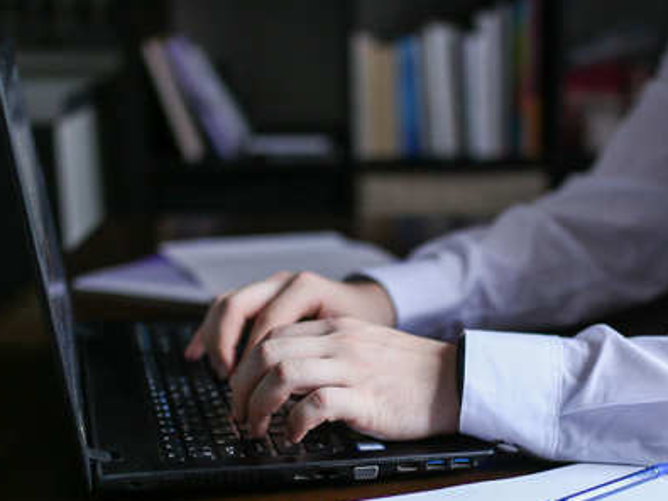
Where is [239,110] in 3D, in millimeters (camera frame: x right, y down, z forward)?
(-231, -344, 2532)

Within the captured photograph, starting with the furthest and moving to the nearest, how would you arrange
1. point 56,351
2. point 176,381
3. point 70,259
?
point 70,259 > point 176,381 > point 56,351

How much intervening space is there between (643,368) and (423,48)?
1.86 metres

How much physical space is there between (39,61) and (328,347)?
2.26m

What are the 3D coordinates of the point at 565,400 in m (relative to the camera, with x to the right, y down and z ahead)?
(0.15, 0.10, 0.63)

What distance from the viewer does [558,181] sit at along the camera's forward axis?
255cm

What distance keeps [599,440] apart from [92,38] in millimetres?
2352

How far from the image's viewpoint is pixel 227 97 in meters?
2.48

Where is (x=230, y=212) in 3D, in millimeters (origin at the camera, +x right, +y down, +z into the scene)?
(-253, -94, 2549)

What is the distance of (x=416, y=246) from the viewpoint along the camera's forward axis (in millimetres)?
1325

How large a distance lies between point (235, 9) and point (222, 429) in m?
2.19

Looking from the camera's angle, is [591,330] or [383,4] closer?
[591,330]

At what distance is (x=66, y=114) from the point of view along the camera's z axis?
2.27m

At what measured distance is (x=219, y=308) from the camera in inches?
31.6

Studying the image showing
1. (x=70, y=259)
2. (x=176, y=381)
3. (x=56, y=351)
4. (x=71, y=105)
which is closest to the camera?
(x=56, y=351)

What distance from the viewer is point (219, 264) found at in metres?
1.21

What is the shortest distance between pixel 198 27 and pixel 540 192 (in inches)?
39.3

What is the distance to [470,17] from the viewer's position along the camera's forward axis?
8.63ft

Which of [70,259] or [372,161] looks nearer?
[70,259]

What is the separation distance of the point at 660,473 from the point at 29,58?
2.42 meters

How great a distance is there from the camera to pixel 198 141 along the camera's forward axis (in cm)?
249

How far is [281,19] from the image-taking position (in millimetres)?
2699
